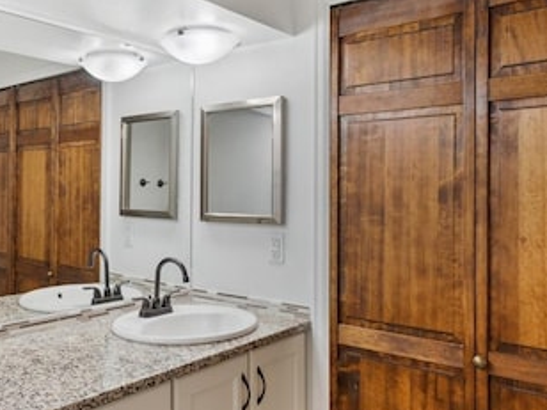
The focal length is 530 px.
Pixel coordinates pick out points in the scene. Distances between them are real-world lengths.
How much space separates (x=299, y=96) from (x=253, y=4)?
42 centimetres

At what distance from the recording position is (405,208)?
197cm

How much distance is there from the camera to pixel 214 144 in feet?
7.65

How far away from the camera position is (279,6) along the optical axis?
2.07 m

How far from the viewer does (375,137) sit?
6.64 feet

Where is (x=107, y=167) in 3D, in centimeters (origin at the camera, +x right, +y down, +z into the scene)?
(-68, -15, 209)

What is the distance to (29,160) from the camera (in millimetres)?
1815

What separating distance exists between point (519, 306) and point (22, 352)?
1515 millimetres

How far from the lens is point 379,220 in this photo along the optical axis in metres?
2.02

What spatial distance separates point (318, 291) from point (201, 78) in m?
1.04

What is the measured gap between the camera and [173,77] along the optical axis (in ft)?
7.74

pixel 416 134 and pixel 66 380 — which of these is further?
pixel 416 134

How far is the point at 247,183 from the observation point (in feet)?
7.41

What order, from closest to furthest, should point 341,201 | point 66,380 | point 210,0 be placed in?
point 66,380
point 210,0
point 341,201

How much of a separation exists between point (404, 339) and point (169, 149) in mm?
1199

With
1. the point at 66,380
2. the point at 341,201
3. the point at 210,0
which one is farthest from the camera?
the point at 341,201

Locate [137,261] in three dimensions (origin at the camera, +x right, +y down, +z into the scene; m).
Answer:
(-0.58, 0.24, 2.22)

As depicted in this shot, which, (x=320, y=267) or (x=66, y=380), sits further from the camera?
(x=320, y=267)

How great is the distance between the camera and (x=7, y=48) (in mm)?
1710

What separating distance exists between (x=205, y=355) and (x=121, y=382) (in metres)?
0.33

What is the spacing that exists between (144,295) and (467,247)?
1219mm

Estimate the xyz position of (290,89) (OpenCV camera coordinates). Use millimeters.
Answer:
(54, -464, 2185)
